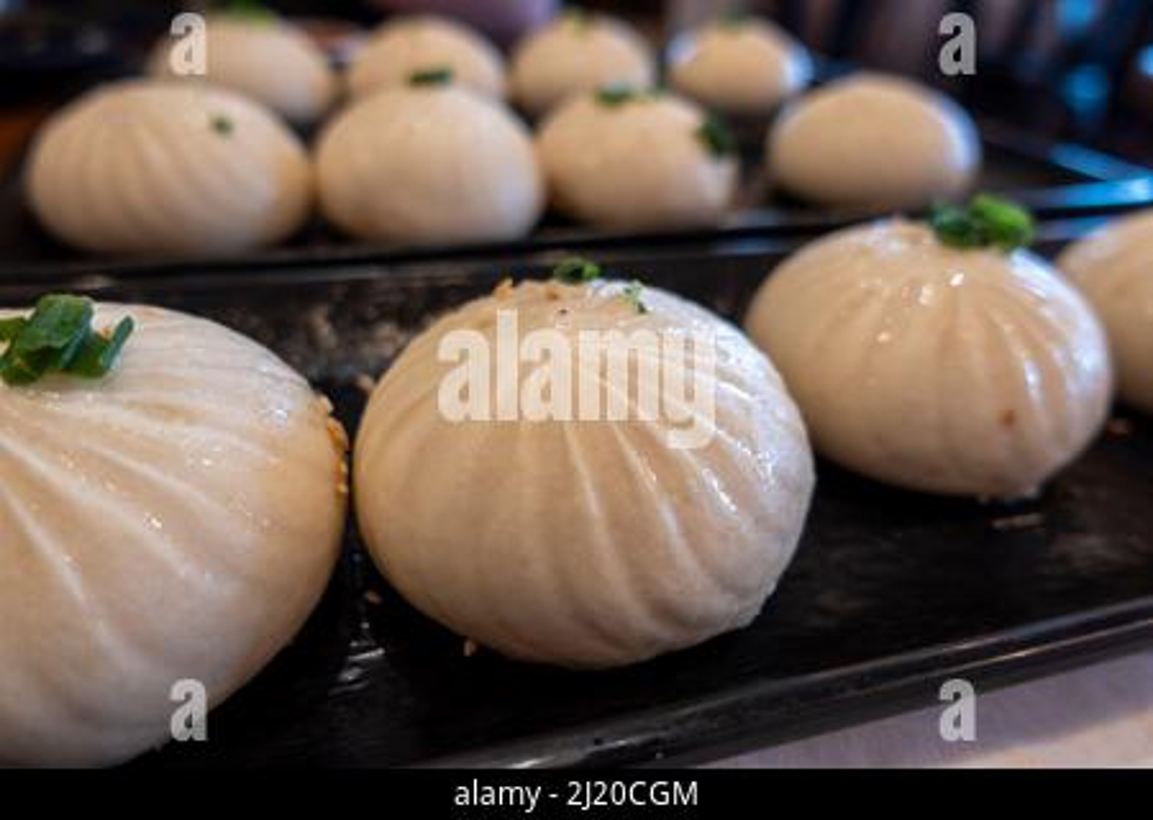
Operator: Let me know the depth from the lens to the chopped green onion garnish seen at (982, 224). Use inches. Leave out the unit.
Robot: 10.7
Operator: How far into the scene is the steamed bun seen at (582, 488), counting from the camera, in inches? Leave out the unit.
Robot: 8.4
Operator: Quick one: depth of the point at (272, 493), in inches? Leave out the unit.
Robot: 8.4
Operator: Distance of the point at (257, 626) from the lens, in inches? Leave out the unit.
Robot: 8.3
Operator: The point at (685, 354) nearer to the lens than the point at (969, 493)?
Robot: yes
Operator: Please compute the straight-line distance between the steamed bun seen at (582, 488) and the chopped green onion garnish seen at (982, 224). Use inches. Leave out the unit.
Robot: 4.0
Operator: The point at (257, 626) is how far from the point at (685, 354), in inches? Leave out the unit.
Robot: 2.8
